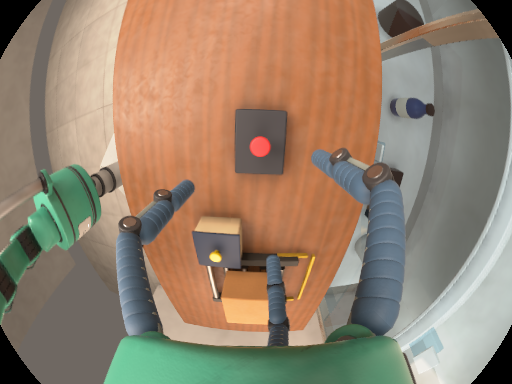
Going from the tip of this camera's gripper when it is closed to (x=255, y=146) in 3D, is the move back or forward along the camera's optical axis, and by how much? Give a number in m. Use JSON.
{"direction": "forward", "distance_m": 0.193}

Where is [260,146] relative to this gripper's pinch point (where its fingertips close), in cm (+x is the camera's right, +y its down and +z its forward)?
(0.6, -11.1, 19.3)

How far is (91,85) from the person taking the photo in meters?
0.959

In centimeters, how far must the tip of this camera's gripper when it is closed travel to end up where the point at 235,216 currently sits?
41.1

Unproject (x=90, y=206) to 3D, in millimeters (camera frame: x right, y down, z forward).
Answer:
(-747, 65, 530)

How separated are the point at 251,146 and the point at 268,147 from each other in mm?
36

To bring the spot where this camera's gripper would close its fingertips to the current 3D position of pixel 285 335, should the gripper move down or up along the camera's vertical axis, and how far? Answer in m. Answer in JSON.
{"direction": "down", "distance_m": 0.095}

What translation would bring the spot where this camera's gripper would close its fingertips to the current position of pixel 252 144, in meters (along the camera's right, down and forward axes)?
(-0.011, -0.115, 0.192)

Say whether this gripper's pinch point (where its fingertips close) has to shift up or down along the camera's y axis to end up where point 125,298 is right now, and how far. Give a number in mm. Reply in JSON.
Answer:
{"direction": "down", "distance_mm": 28}

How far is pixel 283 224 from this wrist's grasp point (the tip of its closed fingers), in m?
0.428

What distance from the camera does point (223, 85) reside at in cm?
40.3

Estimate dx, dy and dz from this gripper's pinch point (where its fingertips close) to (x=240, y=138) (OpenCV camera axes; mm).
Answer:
(-42, -148, 254)

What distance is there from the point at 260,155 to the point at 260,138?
37 millimetres

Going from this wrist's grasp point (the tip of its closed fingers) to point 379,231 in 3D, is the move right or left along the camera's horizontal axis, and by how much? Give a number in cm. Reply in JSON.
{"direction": "right", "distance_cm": 3.8}

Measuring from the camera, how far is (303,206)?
1.788 ft

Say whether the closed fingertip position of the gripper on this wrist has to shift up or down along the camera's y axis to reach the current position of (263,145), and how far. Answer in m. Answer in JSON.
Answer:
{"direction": "up", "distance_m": 0.113}

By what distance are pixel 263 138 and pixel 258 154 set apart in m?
0.036

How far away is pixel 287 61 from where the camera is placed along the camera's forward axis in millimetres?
371

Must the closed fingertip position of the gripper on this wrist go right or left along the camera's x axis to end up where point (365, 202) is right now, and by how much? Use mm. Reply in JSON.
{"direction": "right", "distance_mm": 50}

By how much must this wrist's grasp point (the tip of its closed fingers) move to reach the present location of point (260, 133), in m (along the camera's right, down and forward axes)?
(0.008, -0.159, 0.248)
